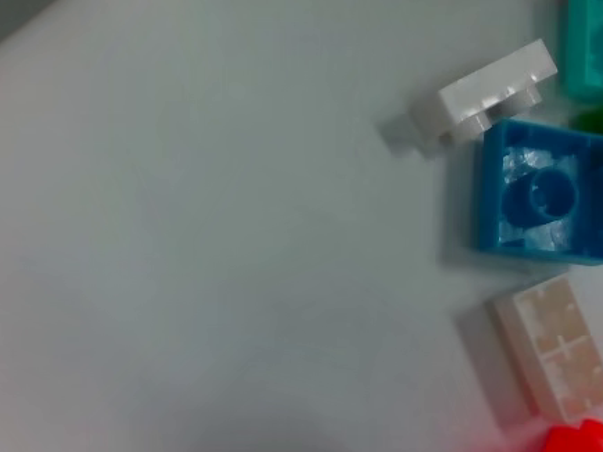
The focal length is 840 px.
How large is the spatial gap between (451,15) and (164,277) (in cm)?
9.9

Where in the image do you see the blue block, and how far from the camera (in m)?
[545, 192], 0.212 m

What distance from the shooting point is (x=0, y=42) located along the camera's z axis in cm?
17.7

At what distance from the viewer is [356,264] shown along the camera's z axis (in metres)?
0.202

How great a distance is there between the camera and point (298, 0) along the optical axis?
0.207 meters

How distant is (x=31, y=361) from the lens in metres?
0.177

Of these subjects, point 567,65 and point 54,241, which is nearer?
point 54,241

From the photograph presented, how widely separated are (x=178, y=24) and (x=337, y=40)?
0.039m

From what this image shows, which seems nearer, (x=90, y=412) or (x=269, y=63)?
(x=90, y=412)

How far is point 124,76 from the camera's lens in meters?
0.191

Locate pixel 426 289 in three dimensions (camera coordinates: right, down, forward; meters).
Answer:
(0.030, 0.015, 0.206)

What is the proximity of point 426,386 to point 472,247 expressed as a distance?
0.118 ft

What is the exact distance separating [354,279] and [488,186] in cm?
4.0

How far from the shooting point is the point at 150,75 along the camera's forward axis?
193 millimetres

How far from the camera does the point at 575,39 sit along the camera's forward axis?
0.221 metres

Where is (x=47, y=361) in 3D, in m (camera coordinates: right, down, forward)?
(-0.054, 0.029, 0.178)

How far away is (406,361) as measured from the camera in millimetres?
202
